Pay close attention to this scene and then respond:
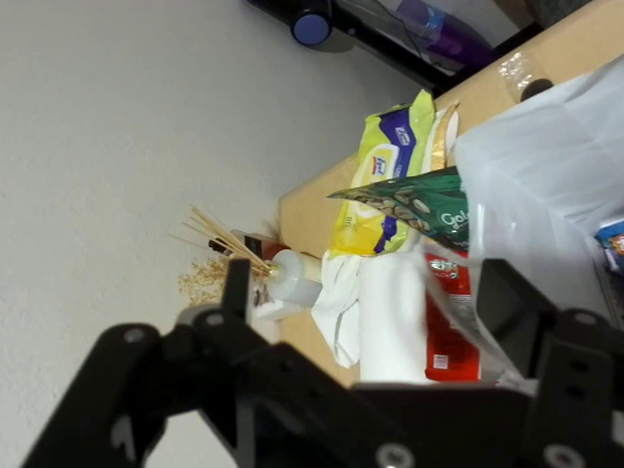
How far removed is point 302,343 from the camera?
2.479ft

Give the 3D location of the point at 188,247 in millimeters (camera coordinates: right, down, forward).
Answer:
(-197, 21, 743)

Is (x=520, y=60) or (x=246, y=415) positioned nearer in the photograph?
(x=246, y=415)

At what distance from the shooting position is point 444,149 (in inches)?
24.26

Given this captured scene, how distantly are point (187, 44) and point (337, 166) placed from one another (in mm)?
397

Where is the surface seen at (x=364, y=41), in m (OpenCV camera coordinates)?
(0.145, -0.536, 1.342)

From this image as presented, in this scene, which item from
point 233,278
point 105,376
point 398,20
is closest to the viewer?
point 105,376

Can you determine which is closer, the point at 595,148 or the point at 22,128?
the point at 595,148

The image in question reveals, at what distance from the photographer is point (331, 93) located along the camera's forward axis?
1.190 metres

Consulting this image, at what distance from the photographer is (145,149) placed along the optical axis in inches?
29.69

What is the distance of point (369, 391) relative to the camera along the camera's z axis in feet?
0.313

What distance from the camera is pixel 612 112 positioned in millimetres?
269

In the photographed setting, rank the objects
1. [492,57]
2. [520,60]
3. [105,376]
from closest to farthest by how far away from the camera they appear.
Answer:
[105,376] < [520,60] < [492,57]

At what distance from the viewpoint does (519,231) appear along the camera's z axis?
322mm

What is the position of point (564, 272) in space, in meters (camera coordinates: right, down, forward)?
(0.180, 0.028, 0.355)

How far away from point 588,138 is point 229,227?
0.605 m

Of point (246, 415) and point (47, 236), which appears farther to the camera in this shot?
point (47, 236)

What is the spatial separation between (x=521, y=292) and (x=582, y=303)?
0.259m

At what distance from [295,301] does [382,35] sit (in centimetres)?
94.0

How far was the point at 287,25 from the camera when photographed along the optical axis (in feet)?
3.857

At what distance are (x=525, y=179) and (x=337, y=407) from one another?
0.960 ft

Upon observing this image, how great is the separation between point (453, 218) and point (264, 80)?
67.5 centimetres

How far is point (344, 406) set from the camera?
8.0 centimetres
